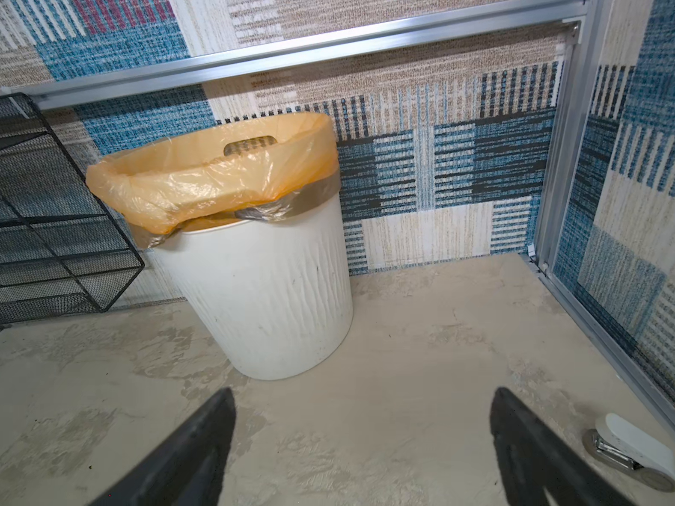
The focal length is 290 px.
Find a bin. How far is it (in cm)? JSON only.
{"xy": [260, 294], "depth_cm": 33.2}
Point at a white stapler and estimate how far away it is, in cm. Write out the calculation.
Location: (633, 455)
Endpoints: (623, 473), (647, 434)
Size in the image = √((647 - 623)² + (473 - 434)²) = 46 px
True size ≈ 4.3 cm
Depth = focal length × true size / size in the image = 290 × 4.3 / 46 = 27.1 cm
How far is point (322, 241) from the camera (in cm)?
35.3
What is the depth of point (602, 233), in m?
0.444
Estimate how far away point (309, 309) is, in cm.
37.7
